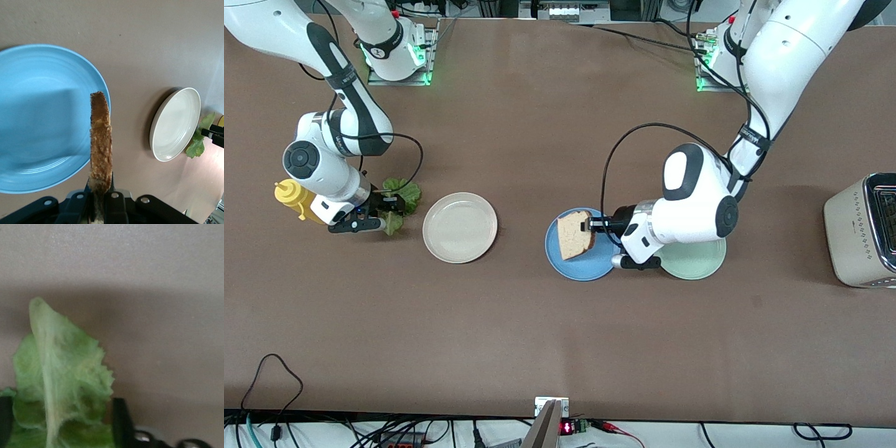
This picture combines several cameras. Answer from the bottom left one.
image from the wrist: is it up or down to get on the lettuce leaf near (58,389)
up
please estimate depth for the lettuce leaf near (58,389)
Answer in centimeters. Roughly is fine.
~14 cm
